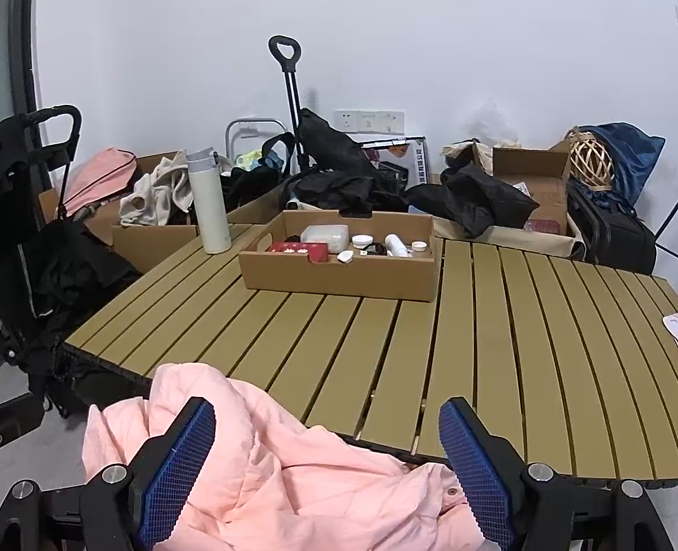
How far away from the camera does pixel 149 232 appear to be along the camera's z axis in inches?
36.19

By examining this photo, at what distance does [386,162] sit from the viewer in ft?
3.749

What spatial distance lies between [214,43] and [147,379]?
1375 millimetres

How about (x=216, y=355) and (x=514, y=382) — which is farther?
(x=216, y=355)

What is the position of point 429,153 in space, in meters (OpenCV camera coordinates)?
(0.317, -0.430, 1.166)

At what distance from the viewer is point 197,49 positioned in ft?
3.943

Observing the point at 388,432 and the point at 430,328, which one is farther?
the point at 430,328

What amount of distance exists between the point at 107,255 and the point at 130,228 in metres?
0.119

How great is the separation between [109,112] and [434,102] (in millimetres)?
1586

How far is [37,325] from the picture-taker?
2.479ft

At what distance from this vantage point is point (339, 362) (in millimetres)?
425

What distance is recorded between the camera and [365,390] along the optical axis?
1.247ft

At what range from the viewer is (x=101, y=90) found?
136.5cm

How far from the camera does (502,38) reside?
895 mm

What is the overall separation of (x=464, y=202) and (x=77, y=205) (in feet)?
4.752

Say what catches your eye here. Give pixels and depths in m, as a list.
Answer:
- white bottle (210,201): 0.677 m
- shallow cardboard box (340,276): 0.538 m

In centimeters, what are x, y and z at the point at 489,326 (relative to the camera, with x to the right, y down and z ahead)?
(21.6, 6.9, 47.3)

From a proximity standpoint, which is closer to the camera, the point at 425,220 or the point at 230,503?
the point at 230,503
